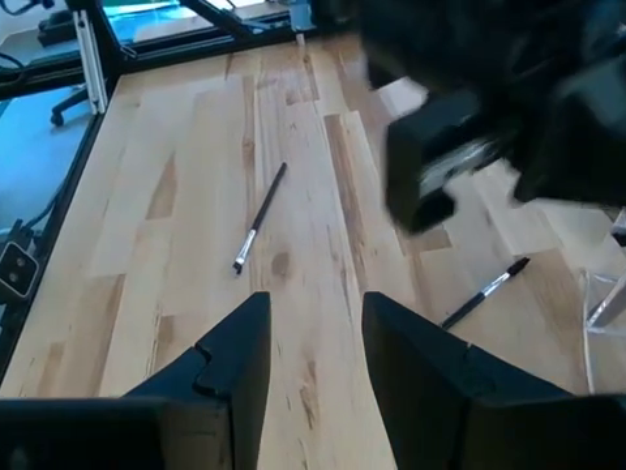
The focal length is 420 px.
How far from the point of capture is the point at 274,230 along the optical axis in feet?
1.366

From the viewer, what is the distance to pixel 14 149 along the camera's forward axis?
6.692 ft

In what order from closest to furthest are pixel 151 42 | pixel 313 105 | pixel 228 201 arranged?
pixel 228 201
pixel 313 105
pixel 151 42

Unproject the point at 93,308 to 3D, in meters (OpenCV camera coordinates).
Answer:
(-0.205, 0.069, 0.379)

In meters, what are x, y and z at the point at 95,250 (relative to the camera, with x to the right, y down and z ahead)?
(-0.228, 0.016, 0.427)

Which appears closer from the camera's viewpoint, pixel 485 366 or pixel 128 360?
pixel 485 366

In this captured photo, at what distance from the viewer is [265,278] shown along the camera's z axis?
1.247 feet

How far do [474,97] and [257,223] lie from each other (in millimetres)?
296

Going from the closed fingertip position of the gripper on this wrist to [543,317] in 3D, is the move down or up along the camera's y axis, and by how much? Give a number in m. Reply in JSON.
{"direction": "down", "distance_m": 0.043}

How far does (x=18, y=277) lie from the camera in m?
0.378

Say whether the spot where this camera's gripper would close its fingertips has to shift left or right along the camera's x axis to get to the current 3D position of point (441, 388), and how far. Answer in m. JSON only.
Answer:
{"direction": "right", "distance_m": 0.017}

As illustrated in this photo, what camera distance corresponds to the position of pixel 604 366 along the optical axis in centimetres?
30.0

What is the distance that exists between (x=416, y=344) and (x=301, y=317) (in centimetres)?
27.9

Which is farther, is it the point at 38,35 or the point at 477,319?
the point at 38,35

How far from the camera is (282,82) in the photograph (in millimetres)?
596

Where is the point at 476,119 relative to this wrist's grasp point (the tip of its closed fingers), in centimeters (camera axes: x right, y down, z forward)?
(5.3, -5.9, 4.0)

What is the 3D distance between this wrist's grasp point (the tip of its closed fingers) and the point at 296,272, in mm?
273

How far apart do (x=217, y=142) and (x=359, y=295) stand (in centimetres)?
28.2

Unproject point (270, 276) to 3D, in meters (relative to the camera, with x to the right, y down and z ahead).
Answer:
(-0.039, 0.037, 0.382)

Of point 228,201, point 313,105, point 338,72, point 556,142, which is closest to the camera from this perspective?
point 556,142

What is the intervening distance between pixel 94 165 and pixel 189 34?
1.017 feet

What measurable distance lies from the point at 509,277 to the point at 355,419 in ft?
0.557

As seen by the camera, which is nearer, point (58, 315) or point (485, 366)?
point (485, 366)

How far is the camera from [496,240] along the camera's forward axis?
1.242 ft

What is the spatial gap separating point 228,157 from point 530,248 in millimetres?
330

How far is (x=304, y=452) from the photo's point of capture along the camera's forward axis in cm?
28.3

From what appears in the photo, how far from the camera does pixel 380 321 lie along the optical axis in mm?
91
